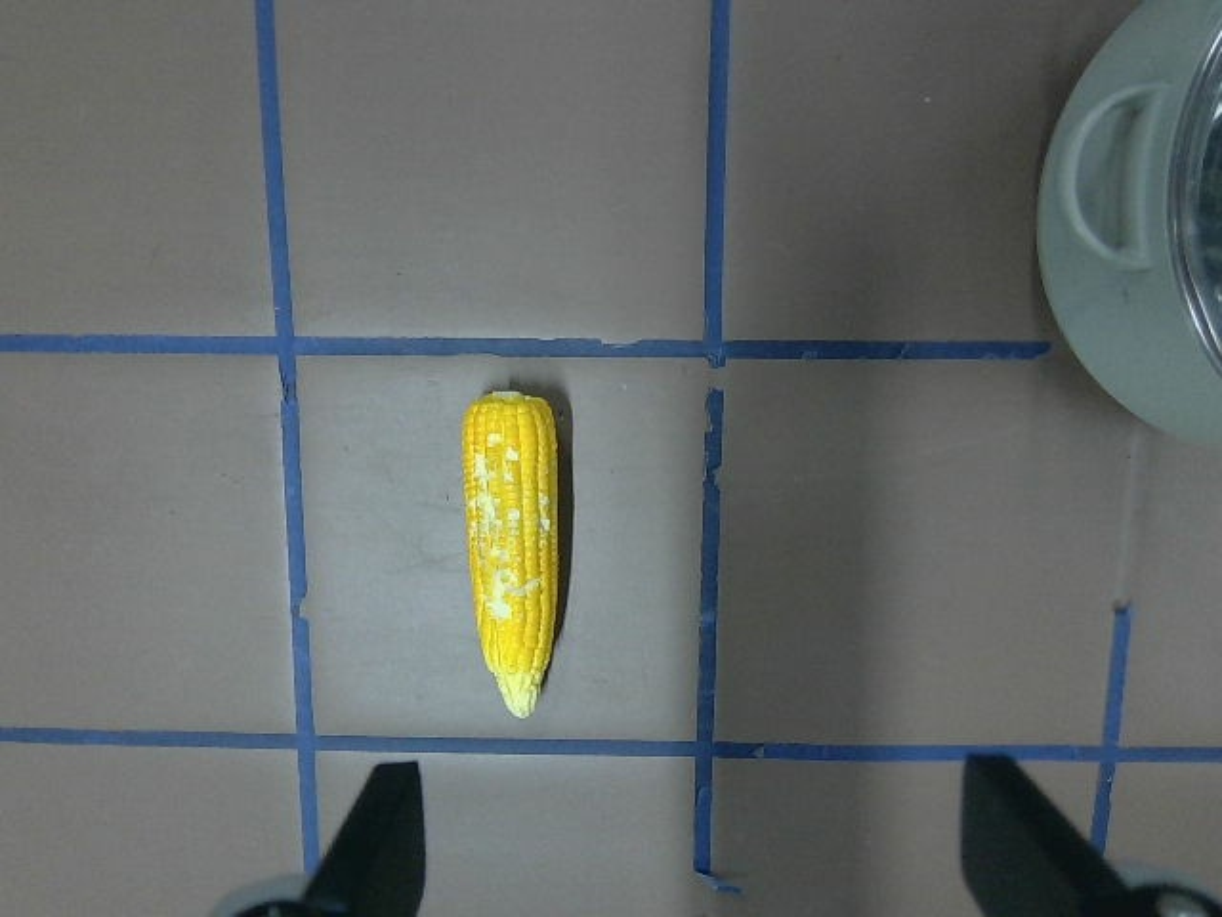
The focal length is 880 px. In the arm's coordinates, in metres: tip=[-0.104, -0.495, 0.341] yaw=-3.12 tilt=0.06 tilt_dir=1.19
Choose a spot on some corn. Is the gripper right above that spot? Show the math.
Corn: pixel (506, 425)
Where the gripper would land: (653, 462)
Offset right in the picture ≈ -0.078 m
Offset up in the picture ≈ 0.026 m
Picture right, in the arm's axes = (cos(yaw), sin(yaw)) = (cos(-3.12), sin(-3.12)) = (-1.000, -0.022)
Picture up, in the arm's axes = (-sin(yaw), cos(yaw)) = (0.022, -1.000)
Move = offset right × picture right + offset up × picture up = -0.078 × (-1.000, -0.022) + 0.026 × (0.022, -1.000) = (0.079, -0.024) m
Goal = tip + move = (-0.104, -0.495) + (0.079, -0.024) = (-0.025, -0.519) m
Distance to move = √(0.079² + (-0.024)²) = 0.083 m
Lined up (within 0.02 m)? 0.083 ≥ 0.02, so no
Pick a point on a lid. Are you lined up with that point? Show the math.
Lid: pixel (1194, 144)
Where the gripper would land: (653, 462)
Offset right in the picture ≈ 0.217 m
Offset up in the picture ≈ 0.150 m
Picture right, in the arm's axes = (cos(yaw), sin(yaw)) = (cos(-3.12), sin(-3.12)) = (-1.000, -0.022)
Picture up, in the arm's axes = (-sin(yaw), cos(yaw)) = (0.022, -1.000)
Move = offset right × picture right + offset up × picture up = 0.217 × (-1.000, -0.022) + 0.150 × (0.022, -1.000) = (-0.214, -0.155) m
Goal = tip + move = (-0.104, -0.495) + (-0.214, -0.155) = (-0.318, -0.650) m
Distance to move = √((-0.214)² + (-0.155)²) = 0.264 m
Lined up (within 0.02 m)? 0.264 ≥ 0.02, so no
